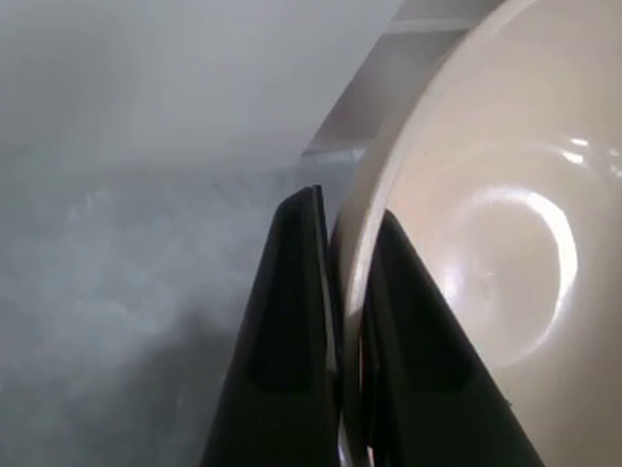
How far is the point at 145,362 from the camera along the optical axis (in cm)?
78.6

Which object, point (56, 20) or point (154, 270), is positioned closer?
point (56, 20)

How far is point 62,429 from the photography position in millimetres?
748

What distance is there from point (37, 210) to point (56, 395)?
247 mm

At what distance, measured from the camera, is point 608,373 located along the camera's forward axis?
16.8 centimetres

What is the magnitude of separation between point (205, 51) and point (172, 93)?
0.243 feet

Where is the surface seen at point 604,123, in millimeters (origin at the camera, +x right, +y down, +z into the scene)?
(78, -29, 157)

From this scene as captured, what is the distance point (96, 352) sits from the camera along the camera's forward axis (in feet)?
2.531

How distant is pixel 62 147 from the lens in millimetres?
559

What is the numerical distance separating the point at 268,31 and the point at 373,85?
0.407 meters

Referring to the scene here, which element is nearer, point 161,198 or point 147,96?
point 147,96

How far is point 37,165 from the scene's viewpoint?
1.952ft

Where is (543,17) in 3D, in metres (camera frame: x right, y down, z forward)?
(0.048, -0.045, 0.123)

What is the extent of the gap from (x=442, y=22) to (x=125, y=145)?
1.086ft

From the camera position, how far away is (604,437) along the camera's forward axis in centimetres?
16.0

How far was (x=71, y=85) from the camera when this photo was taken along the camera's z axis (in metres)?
0.437

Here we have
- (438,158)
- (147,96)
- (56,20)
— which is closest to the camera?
(438,158)

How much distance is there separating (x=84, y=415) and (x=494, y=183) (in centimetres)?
73.6

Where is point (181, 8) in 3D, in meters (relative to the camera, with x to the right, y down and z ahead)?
(-0.081, -0.141, 0.366)

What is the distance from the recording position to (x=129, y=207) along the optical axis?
80.9 centimetres

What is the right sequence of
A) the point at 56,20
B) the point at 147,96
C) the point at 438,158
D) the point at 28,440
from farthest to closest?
1. the point at 28,440
2. the point at 147,96
3. the point at 56,20
4. the point at 438,158

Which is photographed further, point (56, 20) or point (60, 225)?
point (60, 225)

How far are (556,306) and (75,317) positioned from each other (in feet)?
2.355
